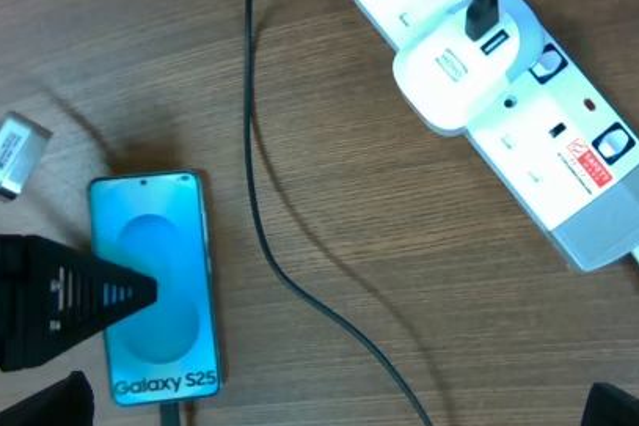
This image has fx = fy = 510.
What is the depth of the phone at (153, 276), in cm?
32.0
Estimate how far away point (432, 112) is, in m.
0.246
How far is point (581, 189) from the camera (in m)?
0.262
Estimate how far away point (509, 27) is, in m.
0.233
